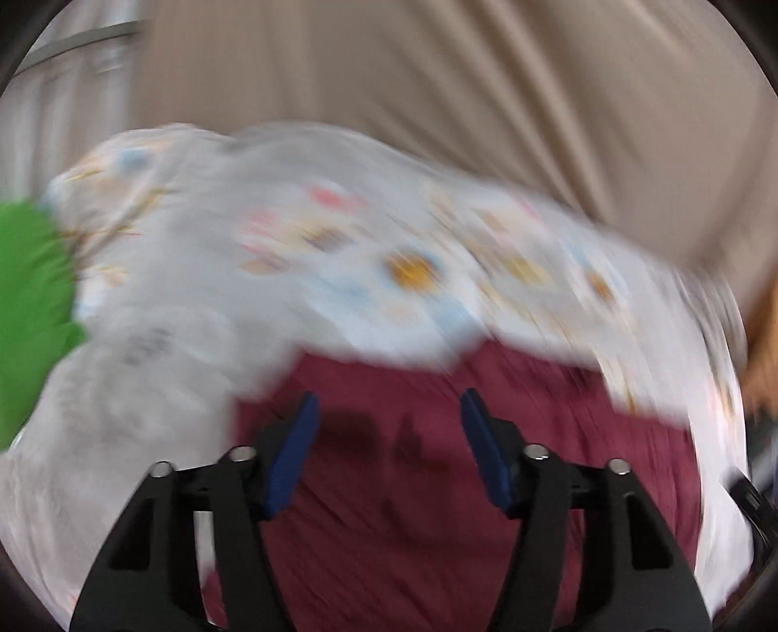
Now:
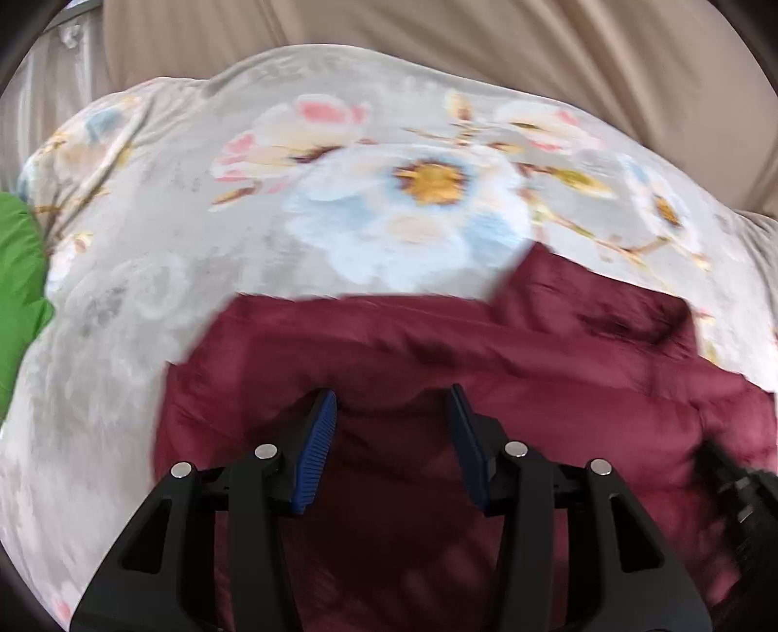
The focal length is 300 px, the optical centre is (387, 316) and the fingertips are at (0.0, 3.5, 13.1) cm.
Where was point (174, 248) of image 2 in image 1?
[212, 304]
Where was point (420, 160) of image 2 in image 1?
[404, 253]
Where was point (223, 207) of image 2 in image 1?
[251, 274]
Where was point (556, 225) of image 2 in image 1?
[504, 309]
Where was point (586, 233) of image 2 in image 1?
[526, 314]
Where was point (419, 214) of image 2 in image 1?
[401, 298]
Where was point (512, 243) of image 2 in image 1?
[466, 323]
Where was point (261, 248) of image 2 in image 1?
[286, 314]
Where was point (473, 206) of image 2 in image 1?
[441, 293]
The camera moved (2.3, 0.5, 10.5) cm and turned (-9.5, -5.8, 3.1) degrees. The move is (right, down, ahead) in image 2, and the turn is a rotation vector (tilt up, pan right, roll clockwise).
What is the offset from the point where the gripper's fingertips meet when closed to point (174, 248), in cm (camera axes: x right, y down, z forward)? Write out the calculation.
Same point in image 1: (212, 304)
Lens distortion: too large to triangulate
Depth by eye ≈ 22.4 cm
Right of the camera ≈ -20.0 cm
Down from the camera ≈ -6.4 cm
Offset = (right, down, depth) - fingertips = (-20.0, -6.4, 22.4) - (0.0, 3.5, 13.1) = (-20.0, -9.9, 9.3) cm
Between the fingers? no
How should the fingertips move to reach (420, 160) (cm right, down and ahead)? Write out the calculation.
Same point in image 1: (404, 253)
Lens distortion: too large to triangulate
Depth by eye ≈ 27.2 cm
Right of the camera ≈ 3.3 cm
Down from the camera ≈ -15.7 cm
Offset = (right, down, depth) - fingertips = (3.3, -15.7, 27.2) - (0.0, 3.5, 13.1) = (3.3, -19.2, 14.1) cm
Between the fingers? no
